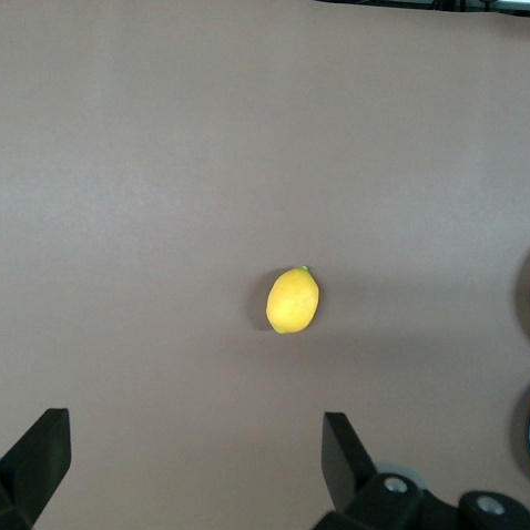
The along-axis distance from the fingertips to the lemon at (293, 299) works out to 38.1 cm.
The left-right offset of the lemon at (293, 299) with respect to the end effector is 9.7 cm to the right.
